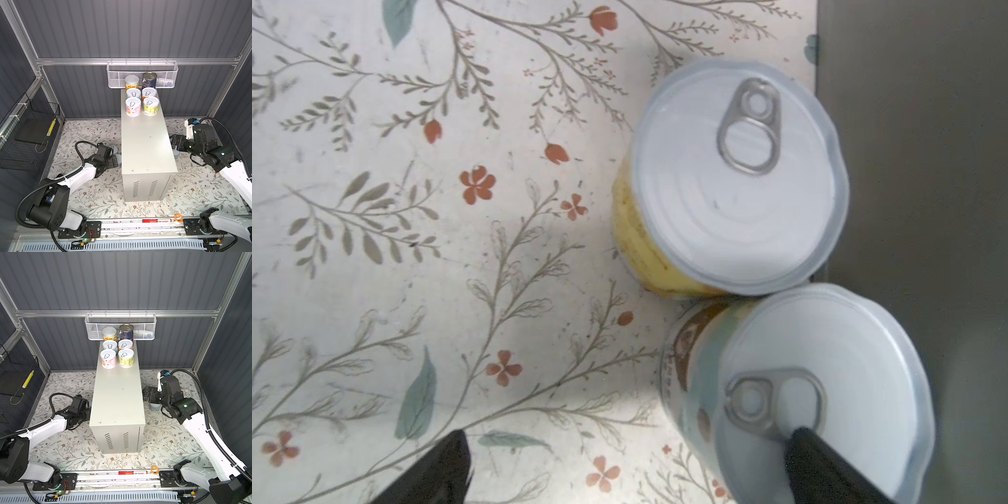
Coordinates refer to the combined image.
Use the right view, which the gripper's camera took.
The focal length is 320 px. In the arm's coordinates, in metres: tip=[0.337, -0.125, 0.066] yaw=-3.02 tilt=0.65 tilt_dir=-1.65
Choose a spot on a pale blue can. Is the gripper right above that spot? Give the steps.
Pale blue can: pixel (815, 399)
Going straight down, the gripper lands at: (606, 403)
Offset right in the image: about 0.059 m
Offset up in the image: about 0.012 m
Image right, in the arm's axes = (cos(yaw), sin(yaw)) = (cos(-3.02), sin(-3.02)) = (-0.993, -0.121)
Image up, in the arm's axes = (-sin(yaw), cos(yaw)) = (0.121, -0.993)
Move = offset right * image right + offset up * image up = 0.059 * (-0.993, -0.121) + 0.012 * (0.121, -0.993) = (-0.057, -0.019) m
Goal = tip + move = (0.337, -0.125) + (-0.057, -0.019) = (0.280, -0.144) m
Distance to move = sqrt((-0.057)^2 + (-0.019)^2) = 0.060 m
Lined up (within 0.02 m)? 0.060 >= 0.02, so no
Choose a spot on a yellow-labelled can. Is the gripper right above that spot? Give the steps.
Yellow-labelled can: pixel (740, 174)
Going straight down, the gripper lands at: (606, 403)
Offset right in the image: about 0.038 m
Offset up in the image: about 0.079 m
Image right, in the arm's axes = (cos(yaw), sin(yaw)) = (cos(-3.02), sin(-3.02)) = (-0.993, -0.121)
Image up, in the arm's axes = (-sin(yaw), cos(yaw)) = (0.121, -0.993)
Move = offset right * image right + offset up * image up = 0.038 * (-0.993, -0.121) + 0.079 * (0.121, -0.993) = (-0.028, -0.083) m
Goal = tip + move = (0.337, -0.125) + (-0.028, -0.083) = (0.309, -0.208) m
Distance to move = sqrt((-0.028)^2 + (-0.083)^2) = 0.088 m
Lined up (within 0.02 m)? 0.088 >= 0.02, so no
